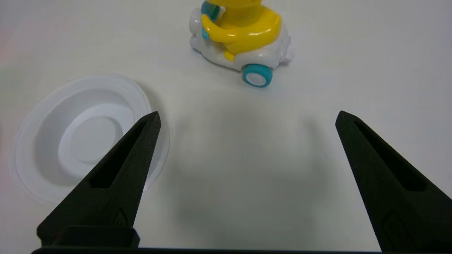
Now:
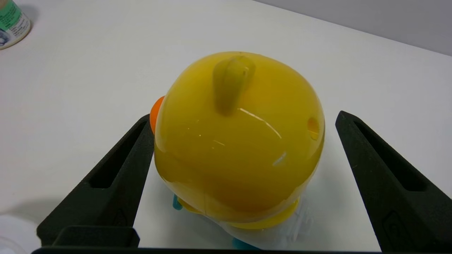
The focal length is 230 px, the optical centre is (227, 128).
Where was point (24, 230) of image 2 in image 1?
[108, 83]
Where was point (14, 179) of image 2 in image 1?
[77, 78]
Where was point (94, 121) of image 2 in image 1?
[125, 33]
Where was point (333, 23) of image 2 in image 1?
out of view
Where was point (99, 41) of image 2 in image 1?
out of view
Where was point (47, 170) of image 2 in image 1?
[100, 69]
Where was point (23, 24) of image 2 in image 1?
out of view
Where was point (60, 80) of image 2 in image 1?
[86, 10]
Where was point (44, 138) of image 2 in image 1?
[89, 50]
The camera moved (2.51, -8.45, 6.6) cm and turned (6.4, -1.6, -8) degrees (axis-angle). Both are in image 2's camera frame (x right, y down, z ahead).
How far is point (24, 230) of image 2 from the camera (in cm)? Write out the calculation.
Same point in image 1: (108, 83)
Lens distortion: small
Corrected for the turn = (108, 83) rotated by (-6.4, 1.6, 8) degrees = (124, 94)
Parallax in y = 94 - 230 = -136 px
Pixels from centre = 94 - 128 = -34 px
Depth = (focal length * move down - pixels from centre * move ahead) / parallax = (230 * (-8.45) - (-34) * 6.6) / (-136) = (-1943.5 - (-224.4)) / (-136) = -1719.1 / (-136) = 12.6 cm
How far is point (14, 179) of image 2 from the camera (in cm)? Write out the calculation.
Same point in image 1: (77, 78)
Lens distortion: small
Corrected for the turn = (77, 78) rotated by (-6.4, 1.6, 8) degrees = (95, 86)
Parallax in y = 86 - 179 = -93 px
Pixels from centre = 86 - 128 = -42 px
Depth = (focal length * move down - pixels from centre * move ahead) / parallax = (230 * (-8.45) - (-42) * 6.6) / (-93) = (-1943.5 - (-277.2)) / (-93) = -1666.3 / (-93) = 17.9 cm
